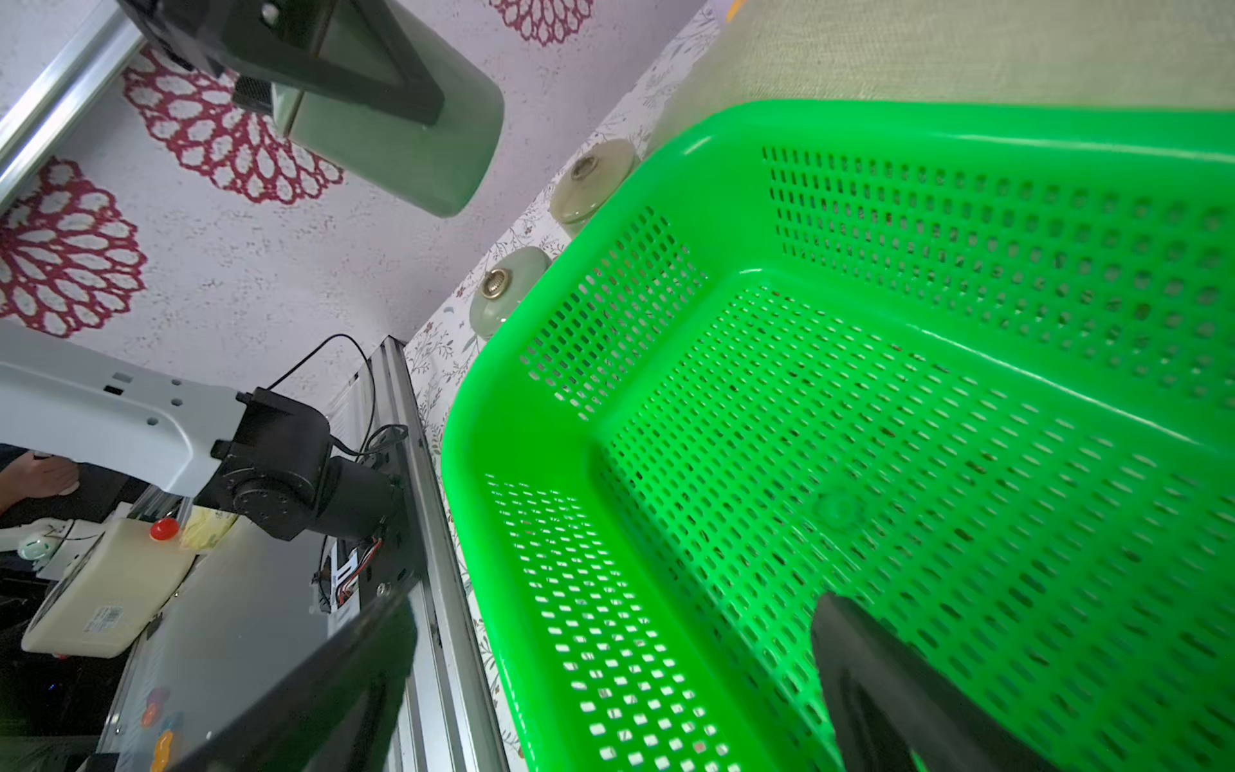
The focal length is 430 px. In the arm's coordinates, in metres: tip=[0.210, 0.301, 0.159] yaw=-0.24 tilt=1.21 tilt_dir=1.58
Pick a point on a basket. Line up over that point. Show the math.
Basket: pixel (864, 365)
Where the gripper would land: (794, 688)
Gap right in the image ≈ 0.073 m
Gap up in the image ≈ 0.135 m
Image right, in the arm's axes = (cos(yaw), sin(yaw)) = (cos(-0.24), sin(-0.24)) = (0.971, -0.238)
Image up, in the arm's axes = (-sin(yaw), cos(yaw)) = (0.238, 0.971)
Move = gap right * image right + gap up * image up = 0.073 * (0.971, -0.238) + 0.135 * (0.238, 0.971) = (0.103, 0.114) m
New position = tip + move = (0.210, 0.301) + (0.103, 0.114) = (0.313, 0.415) m
Length of the move = sqrt(0.103^2 + 0.114^2) = 0.154 m
Already lined up (within 0.02 m)? 0.154 >= 0.02, so no
